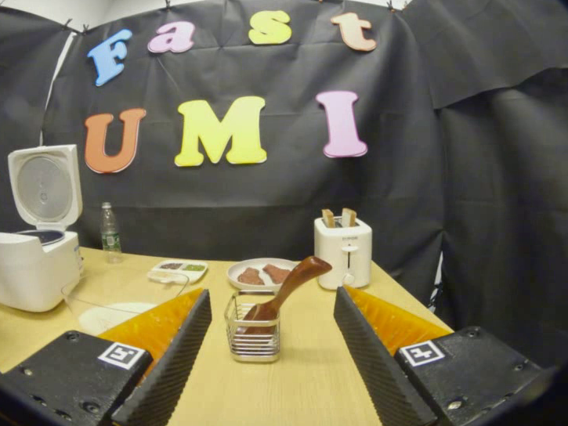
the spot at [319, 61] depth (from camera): 88.0 centimeters
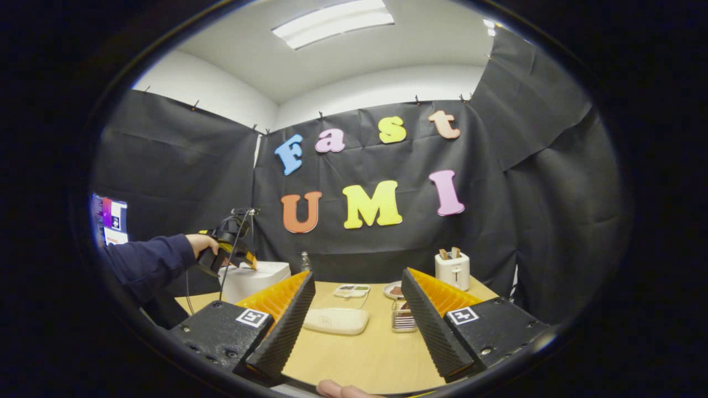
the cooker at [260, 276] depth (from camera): 46.1 centimeters
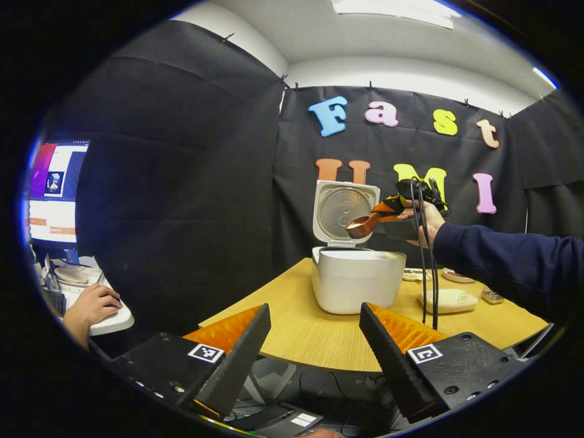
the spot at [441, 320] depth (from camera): 32.2 centimeters
